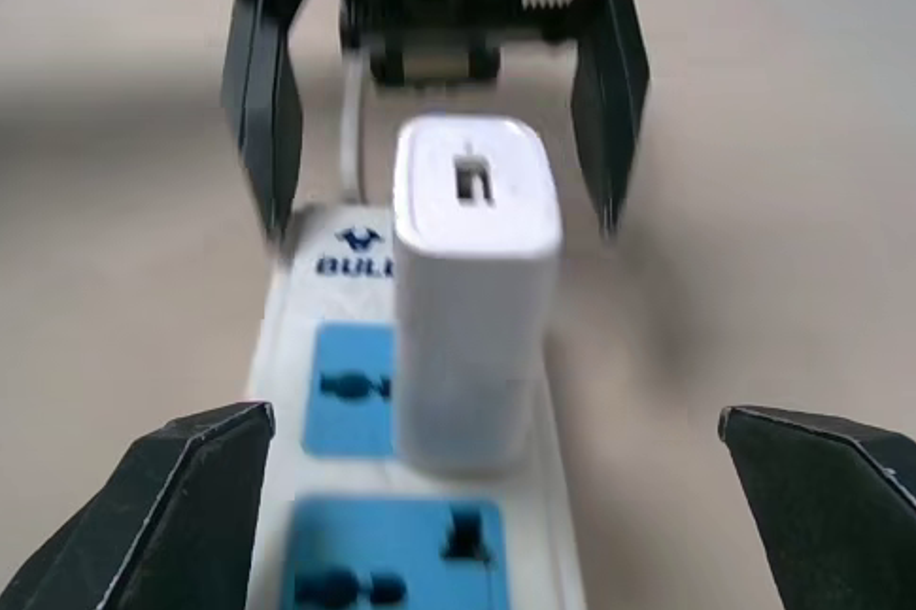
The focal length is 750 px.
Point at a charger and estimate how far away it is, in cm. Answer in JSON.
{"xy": [476, 203], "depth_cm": 10.7}
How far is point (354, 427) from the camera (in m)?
0.127
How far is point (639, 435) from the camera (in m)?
0.172
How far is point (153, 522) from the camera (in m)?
0.065
